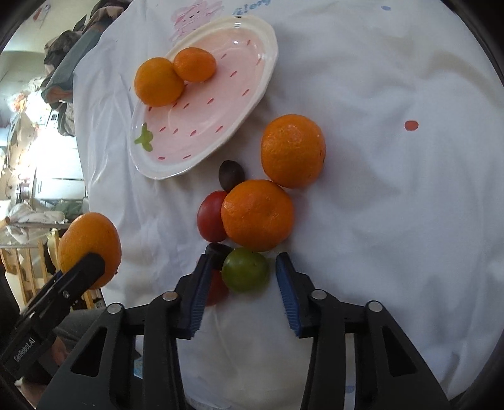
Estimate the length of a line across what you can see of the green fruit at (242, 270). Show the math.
True size ≈ 2.9 cm
Edges: (223, 264), (267, 279)
Size in pixels = √((267 - 223)² + (279 - 264)²) = 46 px
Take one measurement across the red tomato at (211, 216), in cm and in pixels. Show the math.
True size ≈ 3.6 cm
Edges: (211, 193), (211, 242)
Size in pixels = 242 - 193 = 49 px
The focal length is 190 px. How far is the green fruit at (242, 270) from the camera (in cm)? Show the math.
Depth = focal length · true size / size in pixels = 190 · 2.9 / 46 = 12.0 cm
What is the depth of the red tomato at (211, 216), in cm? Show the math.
Depth = focal length · true size / size in pixels = 190 · 3.6 / 49 = 14.0 cm
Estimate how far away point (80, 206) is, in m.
1.619
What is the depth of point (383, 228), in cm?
8.4
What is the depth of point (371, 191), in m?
0.091
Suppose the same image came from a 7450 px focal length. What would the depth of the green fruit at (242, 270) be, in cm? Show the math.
Depth = focal length · true size / size in pixels = 7450 · 2.9 / 46 = 469.7 cm
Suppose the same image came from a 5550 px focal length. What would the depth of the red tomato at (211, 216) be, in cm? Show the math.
Depth = focal length · true size / size in pixels = 5550 · 3.6 / 49 = 407.8 cm
